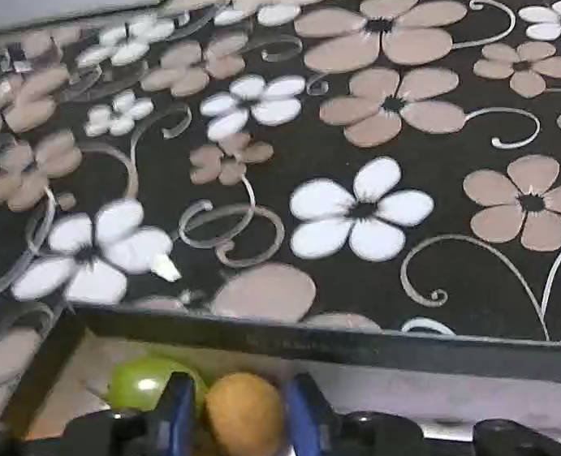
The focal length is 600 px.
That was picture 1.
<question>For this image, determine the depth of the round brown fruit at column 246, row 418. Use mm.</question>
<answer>Around 159 millimetres.</answer>
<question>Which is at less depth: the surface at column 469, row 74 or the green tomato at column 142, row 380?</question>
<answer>The green tomato at column 142, row 380.</answer>
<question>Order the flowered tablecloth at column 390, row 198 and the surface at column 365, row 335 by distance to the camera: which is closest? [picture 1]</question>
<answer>The surface at column 365, row 335.</answer>
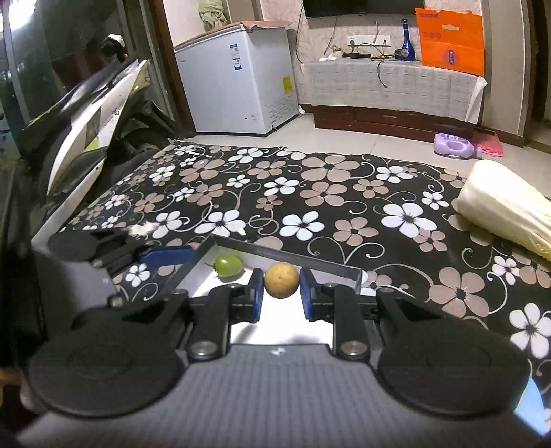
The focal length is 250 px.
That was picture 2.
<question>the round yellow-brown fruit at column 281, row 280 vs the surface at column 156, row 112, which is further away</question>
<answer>The surface at column 156, row 112.</answer>
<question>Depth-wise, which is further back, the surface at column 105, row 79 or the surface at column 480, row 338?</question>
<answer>The surface at column 105, row 79.</answer>
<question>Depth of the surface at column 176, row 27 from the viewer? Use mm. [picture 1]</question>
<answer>Around 415 millimetres.</answer>
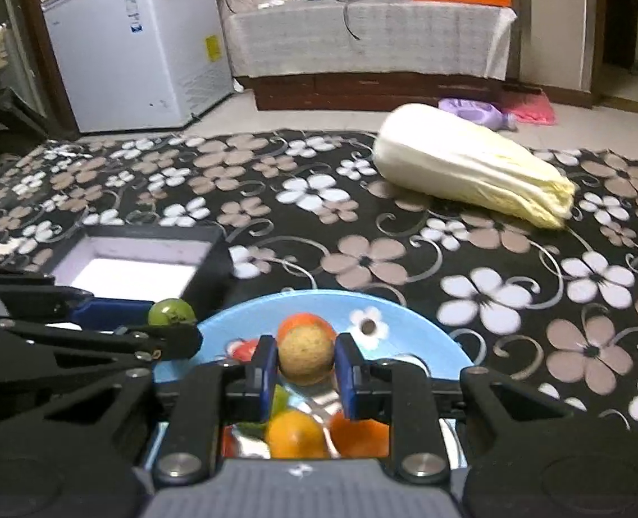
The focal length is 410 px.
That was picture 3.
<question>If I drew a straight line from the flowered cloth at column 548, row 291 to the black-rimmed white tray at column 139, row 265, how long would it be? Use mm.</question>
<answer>Around 360 millimetres.</answer>
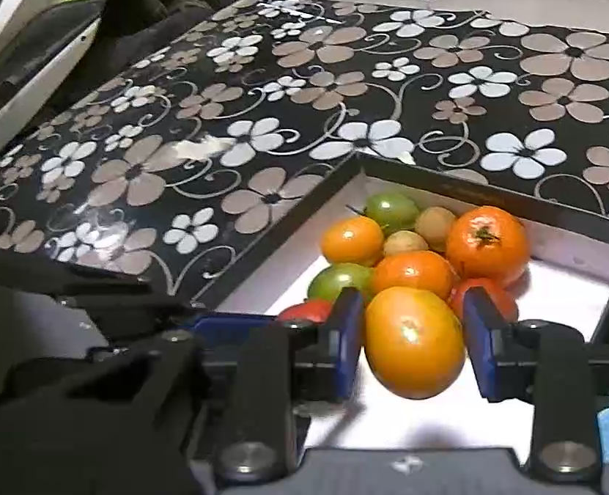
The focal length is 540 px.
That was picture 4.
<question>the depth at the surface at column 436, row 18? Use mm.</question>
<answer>Around 530 millimetres.</answer>
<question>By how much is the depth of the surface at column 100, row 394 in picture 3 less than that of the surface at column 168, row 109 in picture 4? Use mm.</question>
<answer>460 millimetres.</answer>
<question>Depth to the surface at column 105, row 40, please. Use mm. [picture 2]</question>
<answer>Around 844 millimetres.</answer>
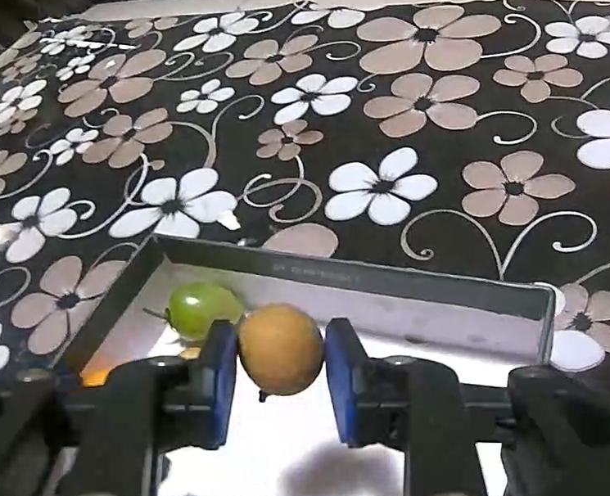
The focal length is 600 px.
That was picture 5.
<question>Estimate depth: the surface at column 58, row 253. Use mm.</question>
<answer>Around 344 millimetres.</answer>
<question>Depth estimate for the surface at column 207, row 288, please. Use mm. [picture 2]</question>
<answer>Around 272 millimetres.</answer>
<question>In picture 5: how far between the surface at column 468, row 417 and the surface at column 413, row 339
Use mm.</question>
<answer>Around 148 millimetres.</answer>
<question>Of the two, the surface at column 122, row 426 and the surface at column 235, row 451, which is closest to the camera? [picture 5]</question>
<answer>The surface at column 122, row 426.</answer>
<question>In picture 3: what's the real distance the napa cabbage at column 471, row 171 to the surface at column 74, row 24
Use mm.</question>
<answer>Around 2158 millimetres.</answer>
